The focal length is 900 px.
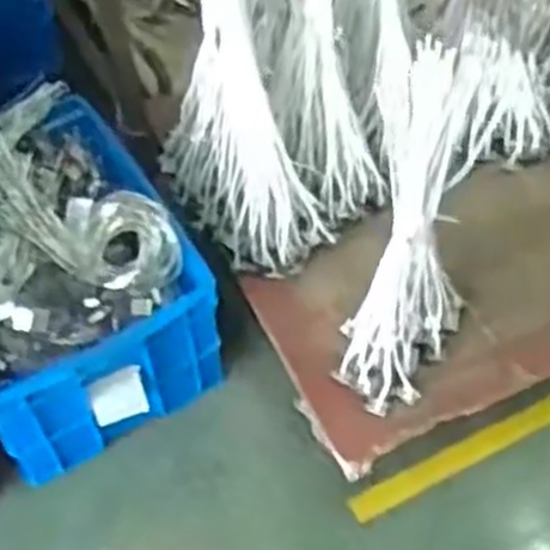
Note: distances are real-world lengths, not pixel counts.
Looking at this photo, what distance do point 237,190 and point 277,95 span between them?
185 mm

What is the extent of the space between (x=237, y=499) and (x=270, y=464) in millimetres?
83

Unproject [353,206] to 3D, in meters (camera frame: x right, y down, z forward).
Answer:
(0.138, -0.121, 1.579)

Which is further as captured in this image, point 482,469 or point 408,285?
point 482,469

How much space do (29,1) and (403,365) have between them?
0.984m

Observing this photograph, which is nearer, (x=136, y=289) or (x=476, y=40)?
(x=136, y=289)

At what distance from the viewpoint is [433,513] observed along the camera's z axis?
151.8 cm

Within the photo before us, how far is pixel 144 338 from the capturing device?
54.92 inches

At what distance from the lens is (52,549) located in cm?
146.4

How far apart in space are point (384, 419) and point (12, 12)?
102.5 cm

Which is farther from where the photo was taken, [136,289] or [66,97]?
[66,97]

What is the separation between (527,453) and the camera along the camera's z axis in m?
1.537

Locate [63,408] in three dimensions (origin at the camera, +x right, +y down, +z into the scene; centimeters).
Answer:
(-33.4, 21.0, 141.4)

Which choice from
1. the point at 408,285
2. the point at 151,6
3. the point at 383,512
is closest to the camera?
the point at 408,285

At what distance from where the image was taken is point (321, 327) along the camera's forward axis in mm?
1504

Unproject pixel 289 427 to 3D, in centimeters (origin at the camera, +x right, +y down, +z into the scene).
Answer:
(2.6, 27.2, 160.4)

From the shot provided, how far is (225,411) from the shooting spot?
62.79 inches

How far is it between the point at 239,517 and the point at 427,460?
0.333m

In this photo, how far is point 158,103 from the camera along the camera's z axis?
1.747 m

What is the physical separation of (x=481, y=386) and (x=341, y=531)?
0.341 metres

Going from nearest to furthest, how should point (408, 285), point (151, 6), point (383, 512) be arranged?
point (408, 285) → point (383, 512) → point (151, 6)

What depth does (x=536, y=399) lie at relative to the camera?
155.9 centimetres

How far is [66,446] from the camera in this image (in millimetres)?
1487
